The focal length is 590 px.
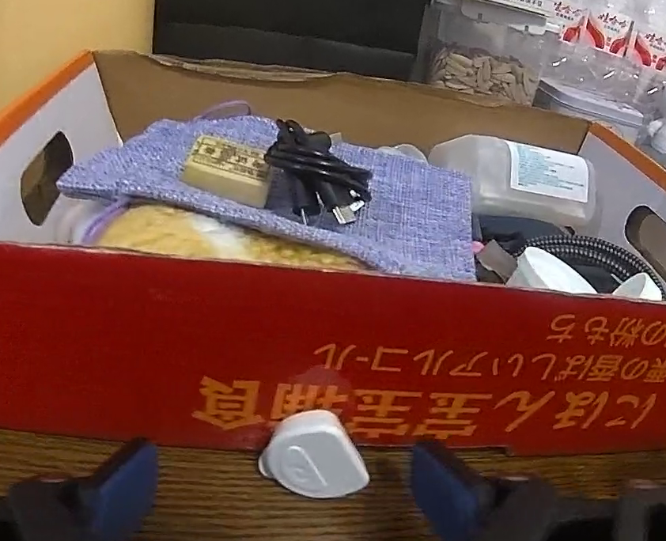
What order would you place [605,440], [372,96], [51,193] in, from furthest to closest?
[372,96] > [51,193] > [605,440]

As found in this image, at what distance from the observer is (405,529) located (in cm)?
16.1

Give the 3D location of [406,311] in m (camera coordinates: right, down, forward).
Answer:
(0.018, 0.010, 0.147)

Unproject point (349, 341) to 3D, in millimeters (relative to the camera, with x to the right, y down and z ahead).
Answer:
(4, 18, 151)

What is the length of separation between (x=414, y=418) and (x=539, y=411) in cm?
4.2

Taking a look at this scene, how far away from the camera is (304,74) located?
0.335m

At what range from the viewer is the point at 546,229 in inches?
11.78

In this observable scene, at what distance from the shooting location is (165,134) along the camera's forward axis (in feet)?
0.781

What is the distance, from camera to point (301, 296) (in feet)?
0.463

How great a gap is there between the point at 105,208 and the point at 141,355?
0.180 feet

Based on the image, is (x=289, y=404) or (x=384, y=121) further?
(x=384, y=121)

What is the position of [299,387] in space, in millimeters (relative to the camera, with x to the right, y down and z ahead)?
(-9, 32, 159)

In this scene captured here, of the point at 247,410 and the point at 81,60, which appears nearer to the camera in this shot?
the point at 247,410

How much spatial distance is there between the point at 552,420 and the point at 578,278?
61 millimetres

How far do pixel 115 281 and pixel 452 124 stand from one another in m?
0.276

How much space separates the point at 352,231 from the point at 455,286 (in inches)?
2.83

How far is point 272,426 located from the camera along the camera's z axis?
0.167 meters

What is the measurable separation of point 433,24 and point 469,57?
5.0cm

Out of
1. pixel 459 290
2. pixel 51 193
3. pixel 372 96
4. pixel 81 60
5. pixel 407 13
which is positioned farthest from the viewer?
pixel 407 13

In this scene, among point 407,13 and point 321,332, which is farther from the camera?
point 407,13

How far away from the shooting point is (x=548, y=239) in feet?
0.828

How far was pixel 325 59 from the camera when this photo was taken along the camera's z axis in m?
0.501

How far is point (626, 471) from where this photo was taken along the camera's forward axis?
193mm
